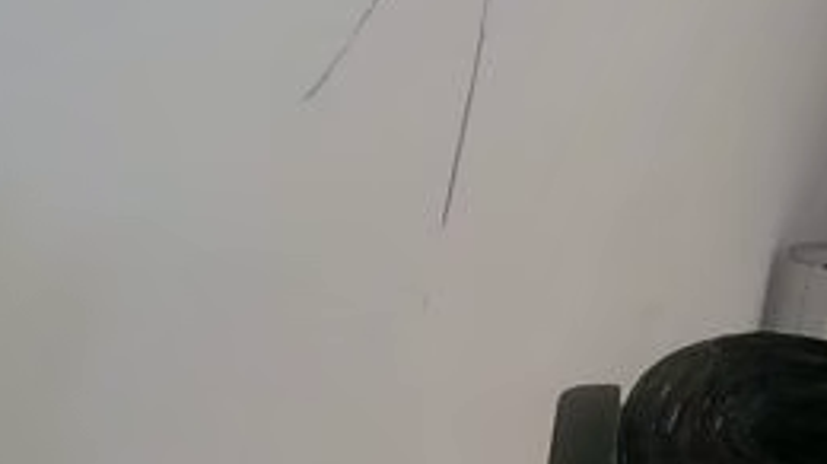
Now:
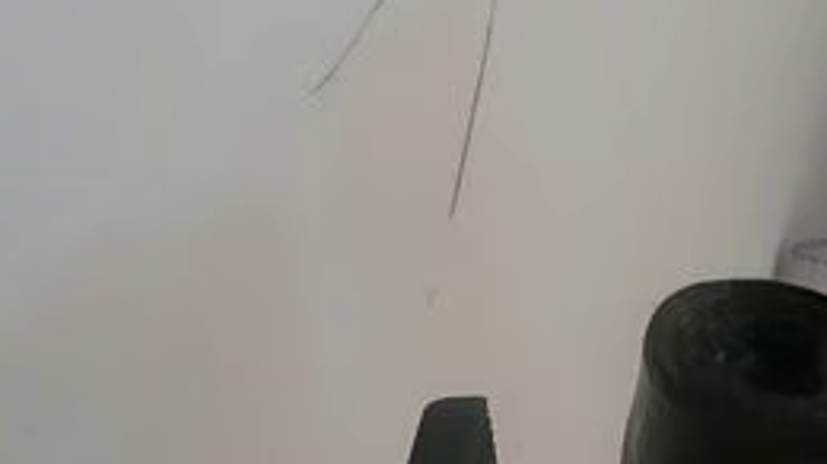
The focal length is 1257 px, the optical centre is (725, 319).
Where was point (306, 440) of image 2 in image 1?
[299, 445]
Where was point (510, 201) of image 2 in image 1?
[503, 206]
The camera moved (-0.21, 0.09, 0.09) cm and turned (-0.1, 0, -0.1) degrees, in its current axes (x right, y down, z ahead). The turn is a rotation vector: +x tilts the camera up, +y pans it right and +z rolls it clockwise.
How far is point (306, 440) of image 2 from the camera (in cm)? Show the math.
Same point in image 1: (299, 445)
Lens distortion: small
With the camera's turn undone = (299, 445) rotated by (0.1, 0, 0.1) degrees = (299, 442)
Parallax in x = 299 − 306 = -7 px, too small to triangulate
Depth by eye ≈ 34.9 cm
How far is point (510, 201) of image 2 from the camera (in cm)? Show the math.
Same point in image 1: (503, 206)
Lens distortion: small
With the camera's turn undone = (503, 206) rotated by (0.1, 0, 0.1) degrees = (503, 203)
Parallax in x = 503 − 510 = -7 px, too small to triangulate
Depth by eye ≈ 43.2 cm
